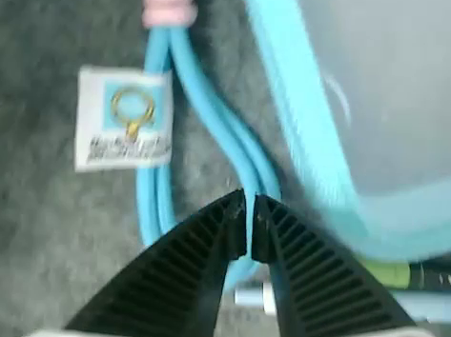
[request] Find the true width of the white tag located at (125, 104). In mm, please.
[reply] 30
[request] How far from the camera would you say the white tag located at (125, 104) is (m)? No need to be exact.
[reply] 0.14
